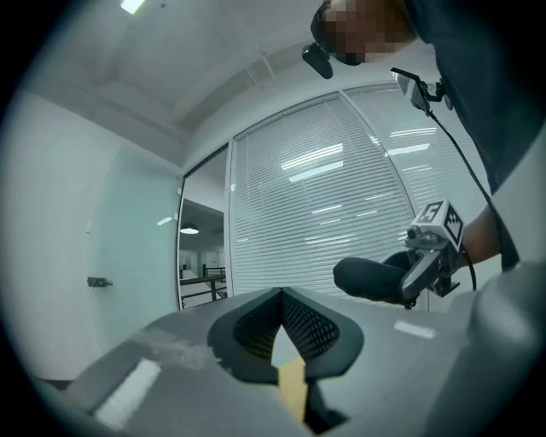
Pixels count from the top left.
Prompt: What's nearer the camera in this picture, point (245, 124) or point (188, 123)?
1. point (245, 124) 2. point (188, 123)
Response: 1

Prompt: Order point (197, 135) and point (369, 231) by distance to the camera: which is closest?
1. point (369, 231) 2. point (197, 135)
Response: 1

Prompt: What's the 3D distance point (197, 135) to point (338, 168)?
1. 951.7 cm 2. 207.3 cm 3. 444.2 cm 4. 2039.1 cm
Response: 2

